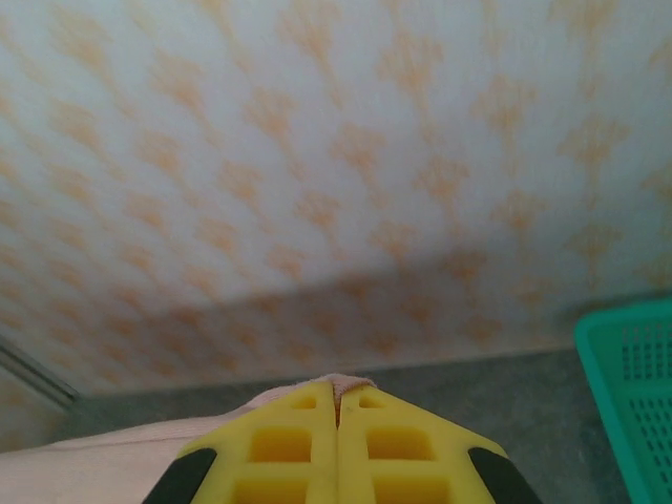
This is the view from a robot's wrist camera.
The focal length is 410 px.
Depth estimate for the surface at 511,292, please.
51.4 cm
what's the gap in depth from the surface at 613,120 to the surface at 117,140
8.4 cm
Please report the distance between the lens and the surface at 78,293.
64.5 cm
